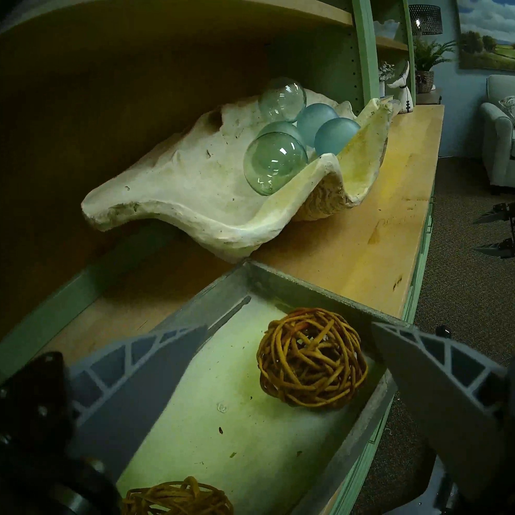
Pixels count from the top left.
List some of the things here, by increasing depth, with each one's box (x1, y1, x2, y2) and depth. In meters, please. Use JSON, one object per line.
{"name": "brown wicker ball", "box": [257, 308, 368, 408], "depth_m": 0.162}
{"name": "gray wooden tray", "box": [72, 260, 406, 515], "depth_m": 0.200}
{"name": "large white clam shell", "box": [81, 90, 391, 262], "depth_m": 0.386}
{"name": "glass ball", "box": [243, 132, 308, 196], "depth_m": 0.386}
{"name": "glass ball", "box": [315, 117, 360, 156], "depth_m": 0.410}
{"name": "glass ball", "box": [257, 121, 306, 148], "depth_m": 0.462}
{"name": "glass ball", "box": [259, 78, 306, 123], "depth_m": 0.470}
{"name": "glass ball", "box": [297, 103, 338, 147], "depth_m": 0.505}
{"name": "white bowl", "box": [374, 19, 399, 39], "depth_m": 0.860}
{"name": "green potted plant", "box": [378, 62, 395, 98], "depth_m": 0.943}
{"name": "white figurine", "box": [387, 63, 414, 114], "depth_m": 1.079}
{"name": "green potted plant", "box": [414, 37, 457, 93], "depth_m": 1.664}

